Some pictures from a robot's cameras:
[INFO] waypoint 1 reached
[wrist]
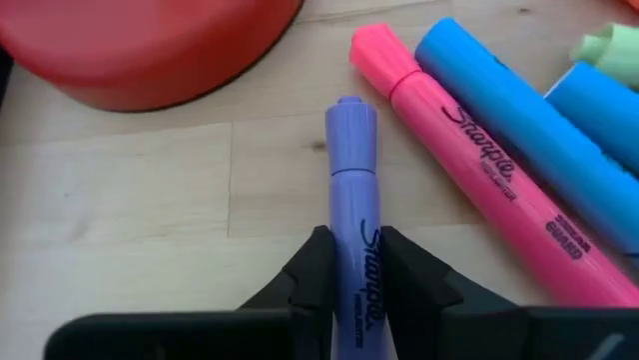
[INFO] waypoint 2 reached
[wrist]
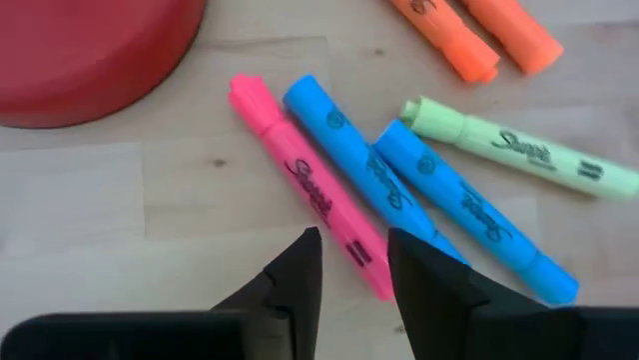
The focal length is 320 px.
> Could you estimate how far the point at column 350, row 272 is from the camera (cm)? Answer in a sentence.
Its depth is about 16.1 cm.
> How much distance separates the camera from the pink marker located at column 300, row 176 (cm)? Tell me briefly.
Looks like 14.8 cm.
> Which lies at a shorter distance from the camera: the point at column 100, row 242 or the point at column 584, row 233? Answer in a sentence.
The closer one is the point at column 100, row 242.
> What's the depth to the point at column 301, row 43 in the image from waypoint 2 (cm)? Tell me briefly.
Close to 17.0 cm.
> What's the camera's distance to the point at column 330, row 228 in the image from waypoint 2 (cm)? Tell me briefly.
Somewhere near 15.1 cm.
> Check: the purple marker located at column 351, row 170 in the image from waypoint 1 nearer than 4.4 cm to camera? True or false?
false
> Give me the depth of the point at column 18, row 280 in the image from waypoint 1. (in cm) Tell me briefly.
Estimated at 13.1 cm.
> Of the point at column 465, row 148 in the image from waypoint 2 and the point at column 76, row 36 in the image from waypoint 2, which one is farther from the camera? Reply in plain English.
Farther: the point at column 465, row 148 in the image from waypoint 2
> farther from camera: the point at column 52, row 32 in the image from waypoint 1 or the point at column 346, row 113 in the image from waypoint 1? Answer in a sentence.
That would be the point at column 52, row 32 in the image from waypoint 1.
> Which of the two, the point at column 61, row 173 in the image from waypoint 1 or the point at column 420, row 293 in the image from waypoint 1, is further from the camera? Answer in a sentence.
The point at column 61, row 173 in the image from waypoint 1 is the more distant one.
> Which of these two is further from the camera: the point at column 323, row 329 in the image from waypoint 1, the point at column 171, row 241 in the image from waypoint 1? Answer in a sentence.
The point at column 171, row 241 in the image from waypoint 1 is farther.
